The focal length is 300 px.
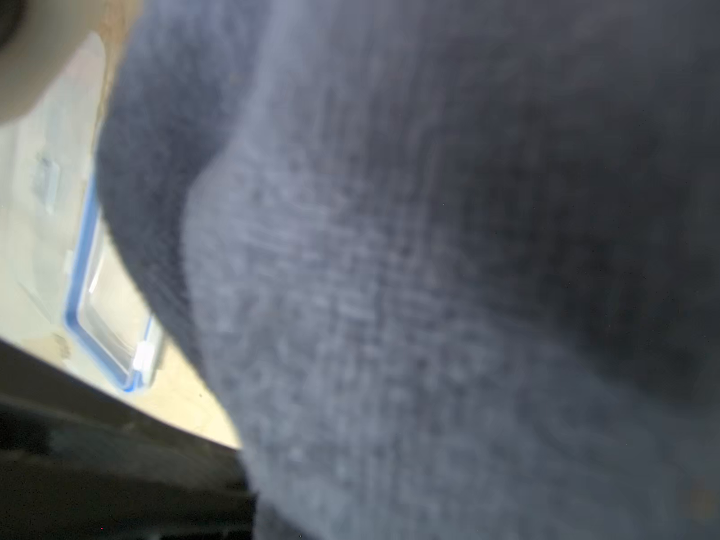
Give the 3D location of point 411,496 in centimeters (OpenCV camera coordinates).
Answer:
(1.0, 4.0, 5.8)

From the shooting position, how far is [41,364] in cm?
5.6

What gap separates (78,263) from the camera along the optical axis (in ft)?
0.709

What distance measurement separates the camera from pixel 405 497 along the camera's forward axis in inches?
2.29

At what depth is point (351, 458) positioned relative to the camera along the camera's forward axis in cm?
6.0

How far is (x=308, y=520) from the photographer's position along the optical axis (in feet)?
0.196

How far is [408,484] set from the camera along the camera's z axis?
0.058 m

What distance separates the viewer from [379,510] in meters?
0.058

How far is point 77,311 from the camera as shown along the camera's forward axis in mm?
219

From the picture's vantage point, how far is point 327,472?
0.060 metres
